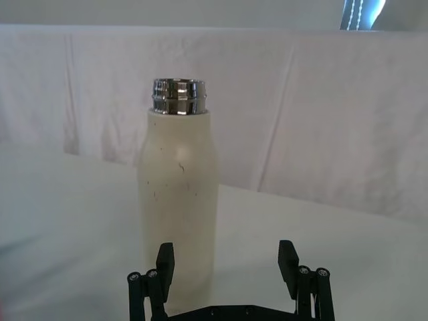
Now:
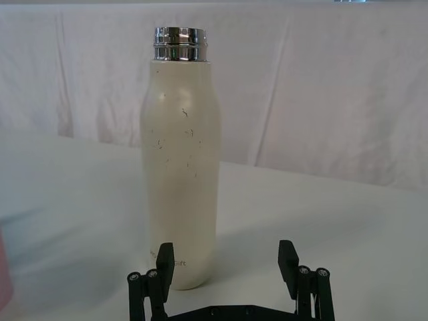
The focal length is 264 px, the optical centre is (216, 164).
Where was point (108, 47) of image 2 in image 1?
[114, 68]
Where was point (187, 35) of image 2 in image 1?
[185, 90]
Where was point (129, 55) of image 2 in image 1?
[135, 77]
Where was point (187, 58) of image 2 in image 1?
[185, 112]
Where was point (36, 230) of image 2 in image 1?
[33, 262]
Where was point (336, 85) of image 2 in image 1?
[341, 113]
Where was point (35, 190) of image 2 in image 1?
[36, 215]
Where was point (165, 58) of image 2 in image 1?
[163, 112]
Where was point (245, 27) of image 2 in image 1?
[250, 53]
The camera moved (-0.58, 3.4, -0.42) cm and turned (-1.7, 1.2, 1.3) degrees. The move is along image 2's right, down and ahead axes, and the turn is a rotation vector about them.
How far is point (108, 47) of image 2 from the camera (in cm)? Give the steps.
In image 1: (114, 68)
Lens distortion: small
Corrected for the turn = (114, 68) rotated by (1.7, -1.2, -1.3) degrees = (104, 61)
Shift in y = 61 − 47 = 14 px
Pixels from centre = 61 − 164 = -103 px
Depth = (focal length × move down − pixels from centre × move ahead) ÷ shift = (264 × 3.4 − (-103) × (-0.42)) ÷ 14 = (897.6 − 43.26) ÷ 14 = 854.34 ÷ 14 = 61.0 cm
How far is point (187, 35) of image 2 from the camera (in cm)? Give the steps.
In image 1: (185, 90)
Lens distortion: small
Corrected for the turn = (185, 90) rotated by (1.7, -1.2, -1.3) degrees = (177, 82)
Shift in y = 82 − 35 = 47 px
Pixels from centre = 82 − 164 = -82 px
Depth = (focal length × move down − pixels from centre × move ahead) ÷ shift = (264 × 3.4 − (-82) × (-0.42)) ÷ 47 = (897.6 − 34.44) ÷ 47 = 863.16 ÷ 47 = 18.4 cm
